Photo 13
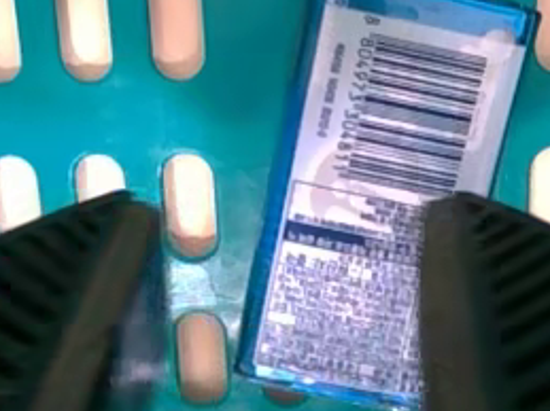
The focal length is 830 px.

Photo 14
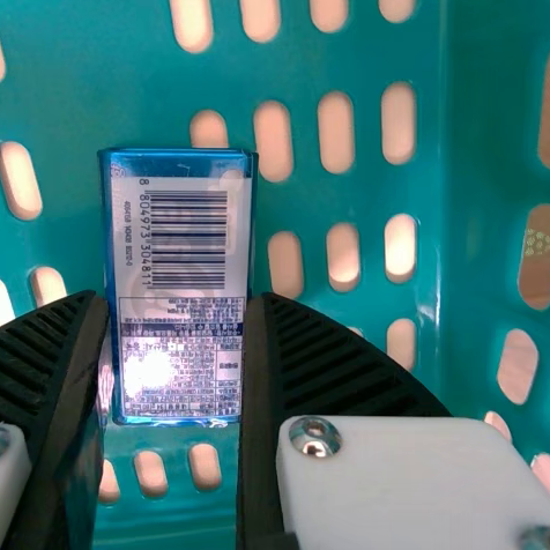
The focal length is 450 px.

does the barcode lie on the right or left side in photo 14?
left
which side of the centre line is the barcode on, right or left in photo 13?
right
